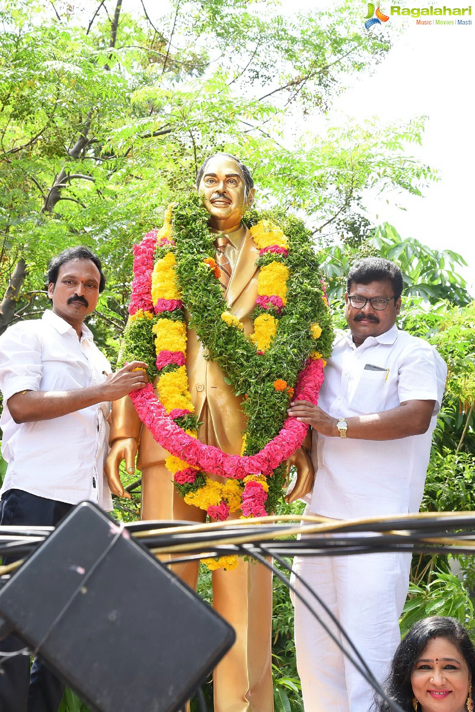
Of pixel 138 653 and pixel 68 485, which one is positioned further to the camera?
pixel 68 485

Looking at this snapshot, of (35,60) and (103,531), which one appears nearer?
(103,531)

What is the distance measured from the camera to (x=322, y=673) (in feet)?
13.0

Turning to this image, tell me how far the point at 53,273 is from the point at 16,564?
10.2ft

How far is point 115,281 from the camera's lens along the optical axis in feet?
23.6

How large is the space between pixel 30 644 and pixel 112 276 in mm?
6010

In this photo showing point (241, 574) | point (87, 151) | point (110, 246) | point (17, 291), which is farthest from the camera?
point (87, 151)

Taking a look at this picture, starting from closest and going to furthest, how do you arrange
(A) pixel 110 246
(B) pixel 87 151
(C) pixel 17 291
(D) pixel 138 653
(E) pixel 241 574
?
(D) pixel 138 653 → (E) pixel 241 574 → (A) pixel 110 246 → (C) pixel 17 291 → (B) pixel 87 151

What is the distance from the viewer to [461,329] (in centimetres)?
650

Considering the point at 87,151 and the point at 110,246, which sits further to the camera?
the point at 87,151

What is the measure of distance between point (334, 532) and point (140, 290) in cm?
273

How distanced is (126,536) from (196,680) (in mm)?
291

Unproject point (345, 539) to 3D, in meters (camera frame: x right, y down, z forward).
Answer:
(0.21, 0.36, 1.44)

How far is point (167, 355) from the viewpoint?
379 centimetres

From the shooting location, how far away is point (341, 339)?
4375 millimetres

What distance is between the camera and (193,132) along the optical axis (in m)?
7.27

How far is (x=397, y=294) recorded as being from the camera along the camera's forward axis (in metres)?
4.22

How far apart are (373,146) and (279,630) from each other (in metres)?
5.29

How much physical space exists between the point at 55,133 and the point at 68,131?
0.33 m

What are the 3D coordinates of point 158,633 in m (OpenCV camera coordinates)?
(-0.15, 0.51, 1.36)

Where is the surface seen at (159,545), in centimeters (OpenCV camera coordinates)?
(-16, 38, 147)

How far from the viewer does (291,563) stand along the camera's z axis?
5.39m

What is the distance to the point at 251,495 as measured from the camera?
11.6 ft
